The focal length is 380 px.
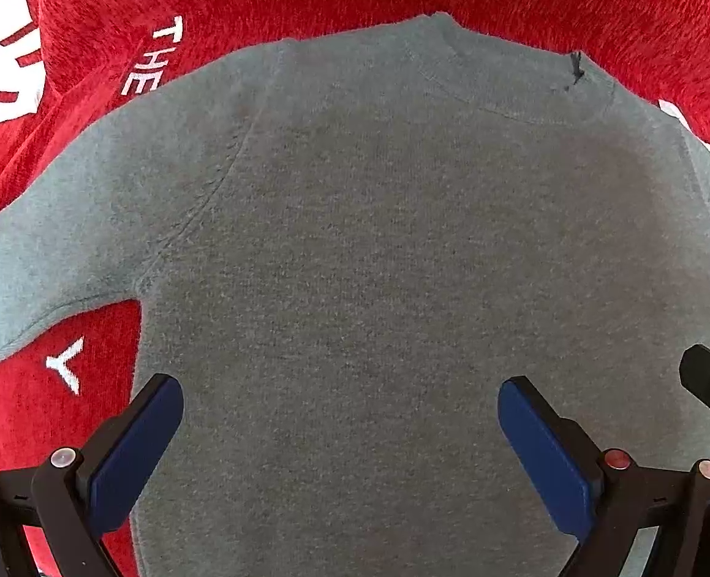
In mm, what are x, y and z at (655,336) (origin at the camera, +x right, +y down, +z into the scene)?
(179, 32, 171)

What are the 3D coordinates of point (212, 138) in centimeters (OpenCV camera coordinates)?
(-8.4, -8.8, 19.9)

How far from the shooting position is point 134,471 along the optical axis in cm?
7.4

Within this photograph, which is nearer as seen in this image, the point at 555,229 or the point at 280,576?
the point at 280,576

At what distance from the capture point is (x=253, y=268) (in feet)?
0.587

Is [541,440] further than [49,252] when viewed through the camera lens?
No

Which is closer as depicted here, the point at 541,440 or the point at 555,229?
the point at 541,440

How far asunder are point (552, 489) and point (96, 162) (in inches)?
11.31

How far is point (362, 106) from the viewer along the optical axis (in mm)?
204

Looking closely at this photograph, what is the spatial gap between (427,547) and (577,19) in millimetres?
353

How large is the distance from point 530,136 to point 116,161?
264mm

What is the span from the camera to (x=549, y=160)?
0.198 meters

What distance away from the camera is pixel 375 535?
5.91 inches

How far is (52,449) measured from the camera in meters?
0.171

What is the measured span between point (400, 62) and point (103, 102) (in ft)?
0.784

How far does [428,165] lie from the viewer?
195 millimetres

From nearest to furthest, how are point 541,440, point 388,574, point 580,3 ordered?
point 541,440 → point 388,574 → point 580,3

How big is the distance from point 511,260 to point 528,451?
0.115 m

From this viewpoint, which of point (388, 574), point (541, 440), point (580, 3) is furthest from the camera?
point (580, 3)

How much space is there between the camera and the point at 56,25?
0.190 metres

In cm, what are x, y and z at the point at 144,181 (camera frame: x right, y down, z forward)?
(-12.4, -6.2, 19.1)

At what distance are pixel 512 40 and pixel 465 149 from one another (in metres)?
0.131

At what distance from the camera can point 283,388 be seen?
167 mm
